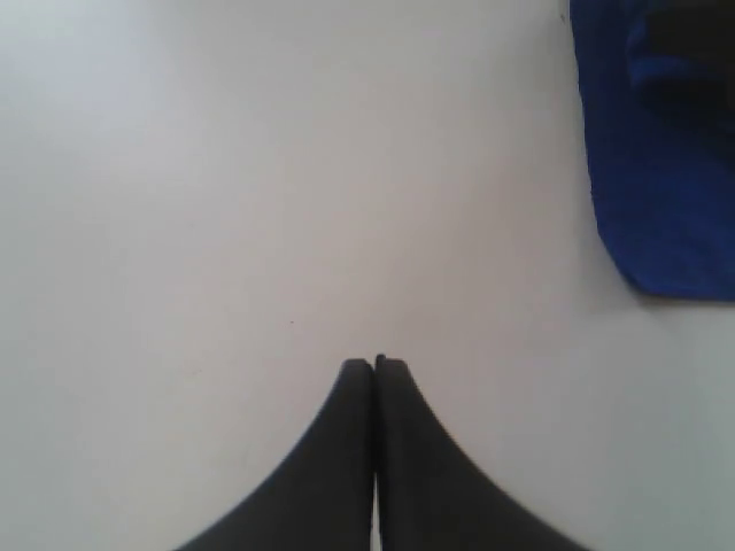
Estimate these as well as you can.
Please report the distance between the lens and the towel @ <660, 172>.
The camera is 339 millimeters from the towel @ <660, 172>.

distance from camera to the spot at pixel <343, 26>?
Around 382 millimeters.

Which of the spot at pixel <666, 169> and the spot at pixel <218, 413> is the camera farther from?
The spot at pixel <666, 169> lies farther out.

